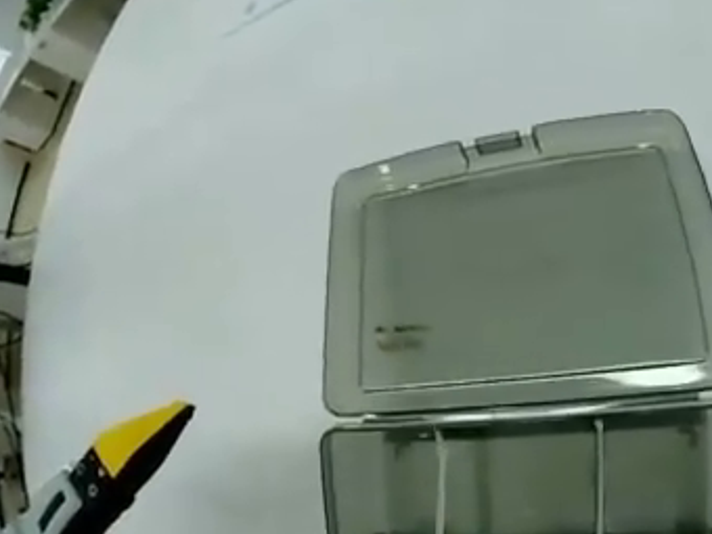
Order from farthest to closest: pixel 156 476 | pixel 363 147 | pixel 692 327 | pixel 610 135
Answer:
pixel 156 476 > pixel 363 147 > pixel 610 135 > pixel 692 327

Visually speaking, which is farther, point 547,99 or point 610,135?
point 547,99

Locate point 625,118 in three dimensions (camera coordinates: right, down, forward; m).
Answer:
(0.106, -0.068, 0.153)

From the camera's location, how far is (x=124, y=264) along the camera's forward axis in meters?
0.381

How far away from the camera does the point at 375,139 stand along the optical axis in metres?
0.255

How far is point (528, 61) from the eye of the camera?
0.720 feet

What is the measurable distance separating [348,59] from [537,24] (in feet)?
0.420

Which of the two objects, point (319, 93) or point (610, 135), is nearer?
point (610, 135)

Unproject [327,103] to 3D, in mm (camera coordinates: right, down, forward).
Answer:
(-22, -111, 287)

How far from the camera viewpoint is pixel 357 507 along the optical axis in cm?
17.1

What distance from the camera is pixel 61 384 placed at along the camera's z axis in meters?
0.425

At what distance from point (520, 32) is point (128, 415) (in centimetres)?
39.7

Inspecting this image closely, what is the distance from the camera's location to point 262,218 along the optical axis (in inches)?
11.27

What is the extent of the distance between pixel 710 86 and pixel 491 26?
5.25 inches

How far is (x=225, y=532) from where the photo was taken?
24.2 cm

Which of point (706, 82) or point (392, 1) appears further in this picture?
point (392, 1)

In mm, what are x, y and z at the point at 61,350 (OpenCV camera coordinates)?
(-355, 73, 440)

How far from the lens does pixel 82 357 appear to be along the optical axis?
39.9cm

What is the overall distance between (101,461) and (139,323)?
205 mm

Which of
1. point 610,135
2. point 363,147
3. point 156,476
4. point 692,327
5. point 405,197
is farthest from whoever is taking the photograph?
point 156,476

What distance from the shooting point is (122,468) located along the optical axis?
0.151m

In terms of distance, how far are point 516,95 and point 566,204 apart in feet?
0.280

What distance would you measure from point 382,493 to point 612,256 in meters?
0.149
